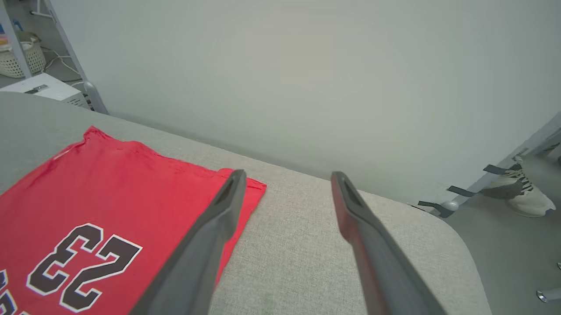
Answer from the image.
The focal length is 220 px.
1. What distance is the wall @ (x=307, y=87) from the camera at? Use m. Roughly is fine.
About 0.47 m from the camera.
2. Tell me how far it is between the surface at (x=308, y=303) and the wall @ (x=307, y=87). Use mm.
Around 390 mm, point to point.
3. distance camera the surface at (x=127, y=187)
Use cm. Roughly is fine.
That's 31 cm.
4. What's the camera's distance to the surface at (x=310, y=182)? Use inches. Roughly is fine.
Estimated at 16 in.
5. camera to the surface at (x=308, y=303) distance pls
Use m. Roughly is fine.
Roughly 0.25 m from the viewpoint.
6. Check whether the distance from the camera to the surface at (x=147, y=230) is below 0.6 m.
yep
